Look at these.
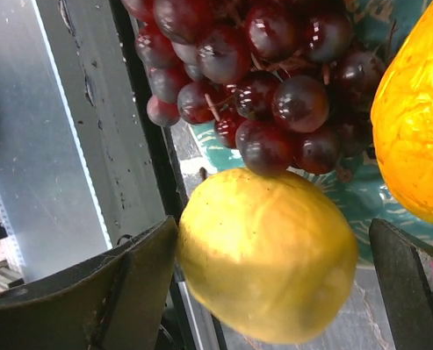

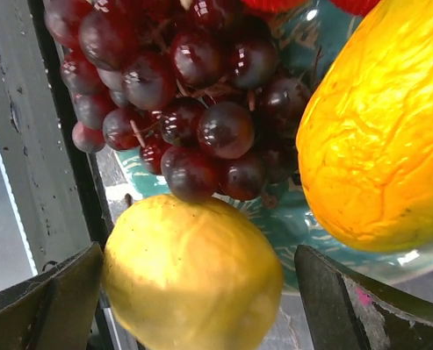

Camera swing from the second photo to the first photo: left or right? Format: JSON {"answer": "left"}
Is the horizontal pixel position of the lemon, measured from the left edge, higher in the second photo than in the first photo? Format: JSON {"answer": "no"}
